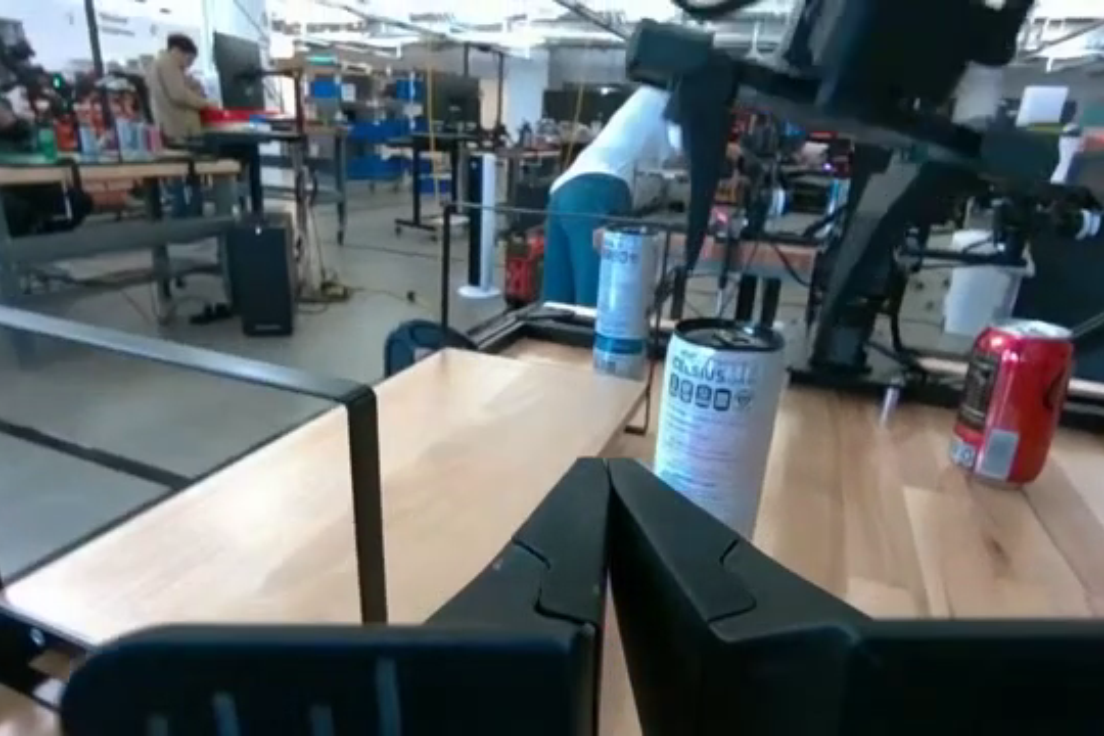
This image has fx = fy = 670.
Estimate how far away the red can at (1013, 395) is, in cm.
51.2
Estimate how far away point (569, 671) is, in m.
0.04
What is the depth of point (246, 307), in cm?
350.8
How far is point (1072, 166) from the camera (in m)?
2.41
